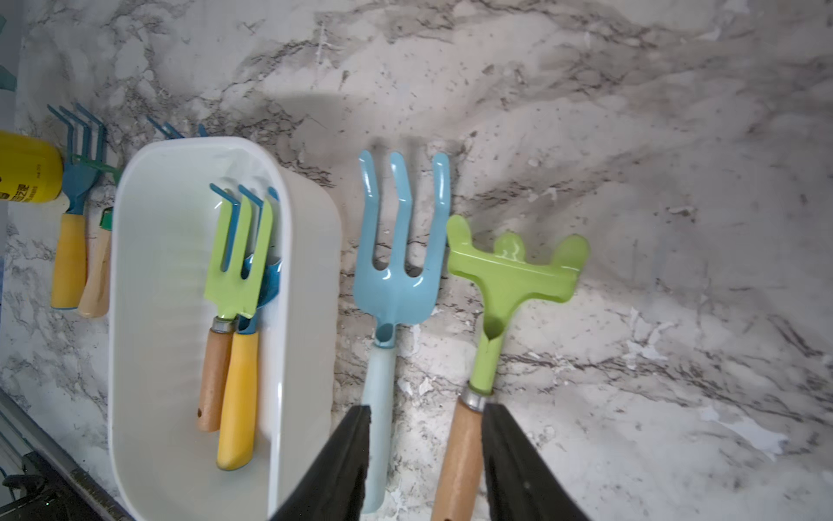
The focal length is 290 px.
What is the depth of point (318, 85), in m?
0.217
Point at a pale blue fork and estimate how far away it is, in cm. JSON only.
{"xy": [397, 297], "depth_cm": 19.1}
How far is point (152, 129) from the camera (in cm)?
28.7
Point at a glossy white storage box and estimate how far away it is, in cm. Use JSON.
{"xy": [172, 482], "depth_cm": 22.1}
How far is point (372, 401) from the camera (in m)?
0.188
